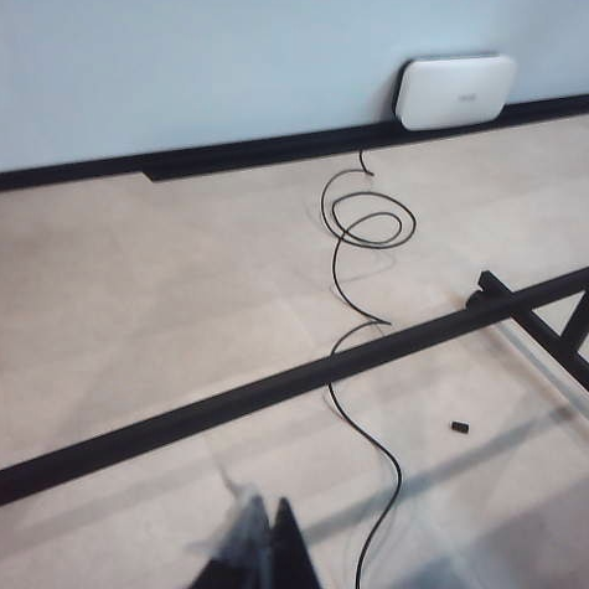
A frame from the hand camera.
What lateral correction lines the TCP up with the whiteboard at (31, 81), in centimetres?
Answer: 19.3 centimetres to the left
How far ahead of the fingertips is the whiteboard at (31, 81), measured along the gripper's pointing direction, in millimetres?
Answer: 343 millimetres
